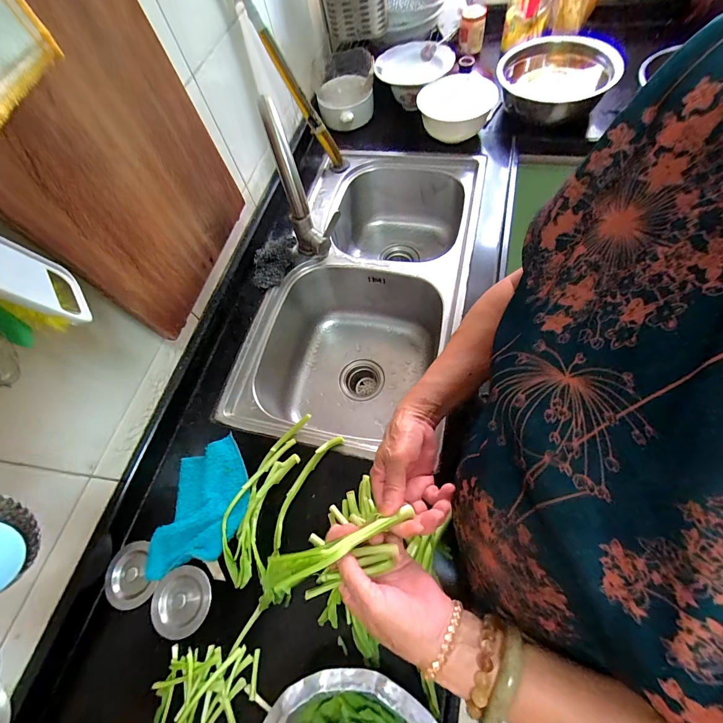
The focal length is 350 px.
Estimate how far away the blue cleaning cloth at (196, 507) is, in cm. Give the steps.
Edge pixels: (215, 440), (160, 580)
Actual size ≈ 23.8 cm
Apparent size = √((215 - 160)² + (580 - 440)²) = 150 px
Distance = focal length · actual size / apparent size = 350 · 23.8 / 150 = 55.5 cm
